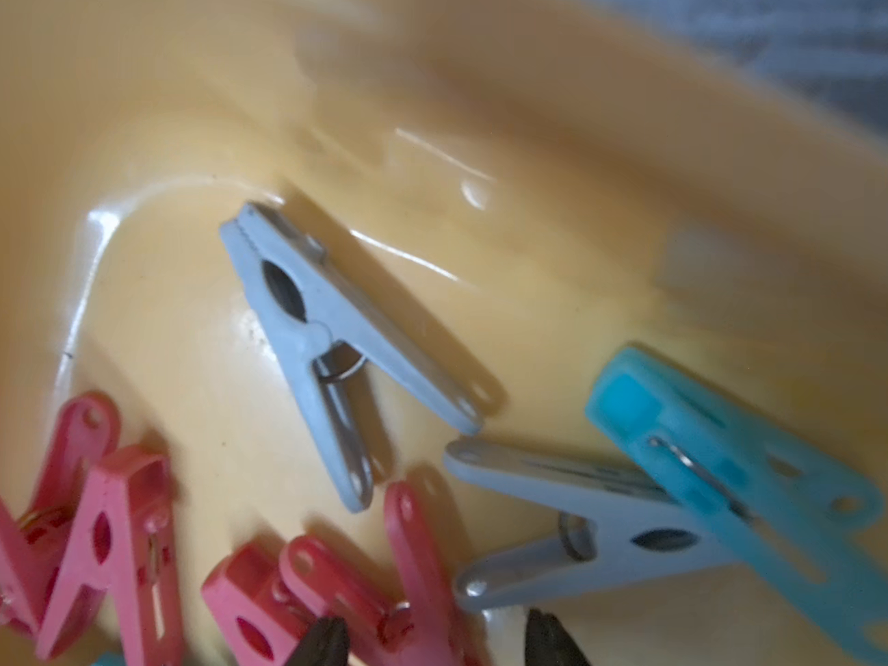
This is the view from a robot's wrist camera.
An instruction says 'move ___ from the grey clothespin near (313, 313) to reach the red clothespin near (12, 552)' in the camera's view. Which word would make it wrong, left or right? right
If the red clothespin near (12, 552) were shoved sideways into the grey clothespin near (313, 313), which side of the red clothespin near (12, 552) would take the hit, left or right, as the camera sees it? right
